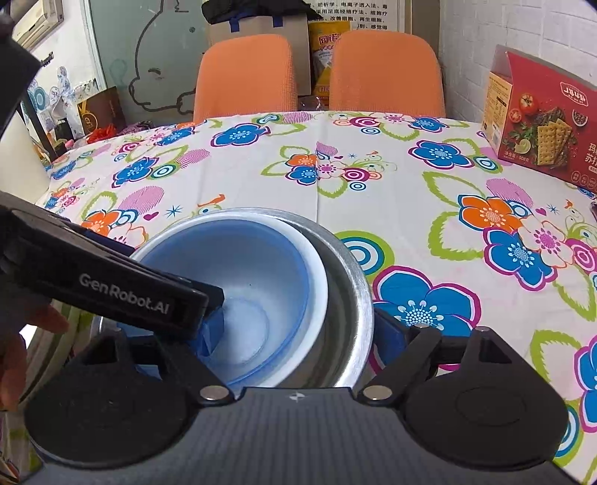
- Is the spot at (109,53) more than 100 in from where the picture was taken? Answer yes or no.
= no
- Say how far the spot at (109,53) is from the spot at (525,218). Report lengths in inches. Digits only.
= 78.9
- Estimate the true distance between the spot at (102,118) and the spot at (432,30). Report lengths in inches. Digits only.
= 71.9
- what is distance of the spot at (308,463) to the camera
Report lengths in inches. Digits only.
= 1.4
- What is the distance between the camera and the spot at (525,218)? Report lengths in inches. Digits only.
= 8.3
- What's the distance between the spot at (308,463) and the spot at (518,105)? Report lengths in inches. Digits only.
= 15.8
